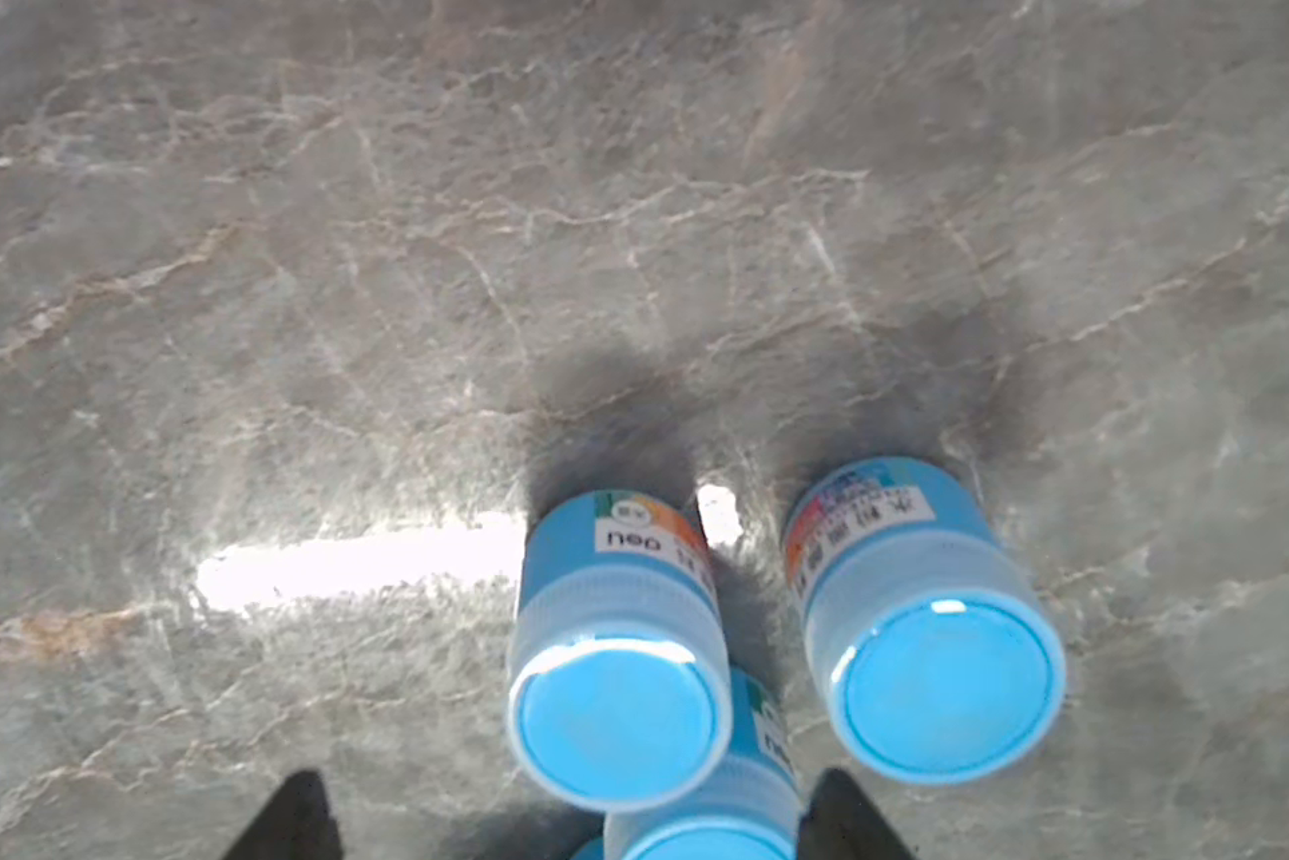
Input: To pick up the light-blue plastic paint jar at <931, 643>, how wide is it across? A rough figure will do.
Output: Approximately 3 cm.
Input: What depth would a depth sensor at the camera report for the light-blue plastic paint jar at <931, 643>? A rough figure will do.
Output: Approximately 13 cm.
